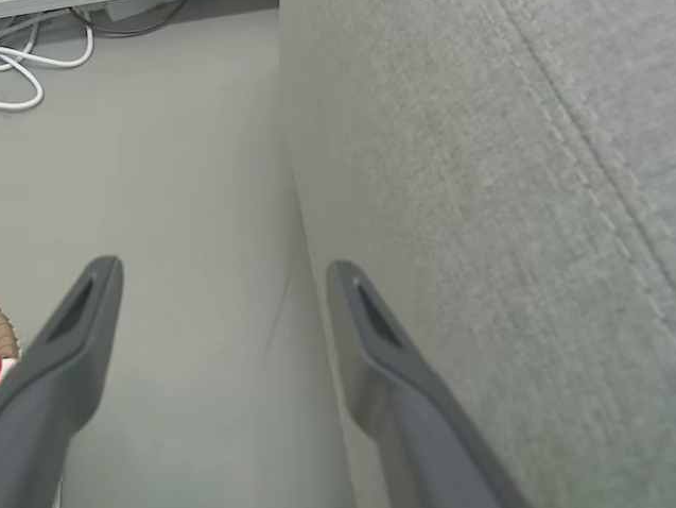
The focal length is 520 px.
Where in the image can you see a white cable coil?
(9, 62)

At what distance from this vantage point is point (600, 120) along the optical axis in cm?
13.4

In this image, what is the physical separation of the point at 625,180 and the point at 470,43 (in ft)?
0.21

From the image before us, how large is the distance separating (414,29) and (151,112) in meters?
0.48

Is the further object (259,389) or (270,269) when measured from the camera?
(270,269)

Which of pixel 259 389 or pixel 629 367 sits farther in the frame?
pixel 259 389

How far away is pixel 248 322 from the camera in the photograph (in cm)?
45.9

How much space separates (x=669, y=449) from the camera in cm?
10.8

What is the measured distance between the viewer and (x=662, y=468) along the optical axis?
4.25 inches

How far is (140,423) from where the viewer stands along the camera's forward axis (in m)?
0.40

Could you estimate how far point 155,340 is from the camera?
17.33 inches

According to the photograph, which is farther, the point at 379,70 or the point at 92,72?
the point at 92,72

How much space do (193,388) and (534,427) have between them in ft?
1.13

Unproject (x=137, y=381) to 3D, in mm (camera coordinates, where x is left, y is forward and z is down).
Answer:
(169, 418, 109)

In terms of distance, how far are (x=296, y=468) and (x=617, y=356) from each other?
0.33m

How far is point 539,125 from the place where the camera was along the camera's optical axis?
142 millimetres

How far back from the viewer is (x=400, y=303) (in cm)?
18.2

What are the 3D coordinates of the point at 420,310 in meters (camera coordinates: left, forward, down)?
(-0.025, 0.169, 0.018)
